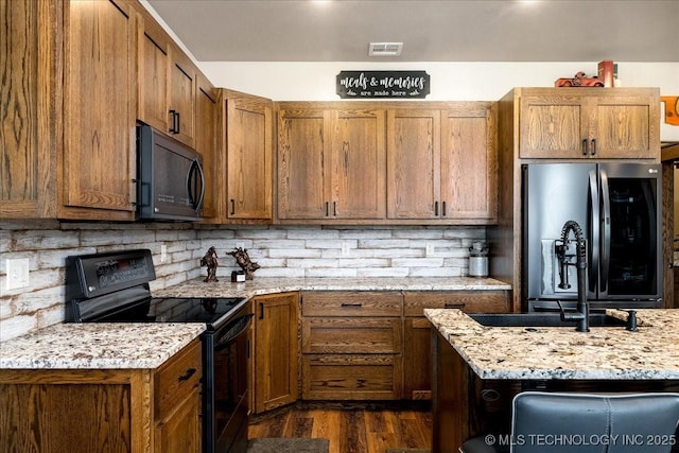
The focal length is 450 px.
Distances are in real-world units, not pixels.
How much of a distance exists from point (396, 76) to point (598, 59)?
1.62 metres

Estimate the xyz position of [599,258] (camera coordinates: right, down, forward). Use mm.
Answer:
(1636, 200, 2811)

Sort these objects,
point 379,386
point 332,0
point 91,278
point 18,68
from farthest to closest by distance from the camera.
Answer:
point 379,386
point 332,0
point 91,278
point 18,68

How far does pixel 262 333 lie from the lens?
2955 mm

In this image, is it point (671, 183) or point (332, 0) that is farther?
point (671, 183)

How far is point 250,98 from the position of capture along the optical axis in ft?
10.7

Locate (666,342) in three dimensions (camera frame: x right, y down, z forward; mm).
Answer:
(1078, 381, 1474)

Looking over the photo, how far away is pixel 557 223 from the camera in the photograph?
2953 millimetres

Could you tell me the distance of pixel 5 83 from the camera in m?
1.36

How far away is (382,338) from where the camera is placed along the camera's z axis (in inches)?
123

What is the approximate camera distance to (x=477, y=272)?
3533 millimetres

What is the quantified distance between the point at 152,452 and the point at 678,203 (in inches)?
209

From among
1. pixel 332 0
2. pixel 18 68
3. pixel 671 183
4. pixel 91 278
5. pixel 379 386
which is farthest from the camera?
pixel 671 183

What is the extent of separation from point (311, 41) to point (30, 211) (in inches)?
93.6

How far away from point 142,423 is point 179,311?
0.85 metres

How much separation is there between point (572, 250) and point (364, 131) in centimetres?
166

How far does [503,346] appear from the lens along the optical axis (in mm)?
1395

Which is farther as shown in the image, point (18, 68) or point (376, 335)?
point (376, 335)

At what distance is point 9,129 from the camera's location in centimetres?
136

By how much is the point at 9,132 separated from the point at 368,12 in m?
2.12

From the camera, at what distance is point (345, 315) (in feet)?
10.3

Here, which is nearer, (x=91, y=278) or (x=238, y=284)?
(x=91, y=278)

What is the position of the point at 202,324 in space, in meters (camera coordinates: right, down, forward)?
(-0.56, 0.40, 1.82)
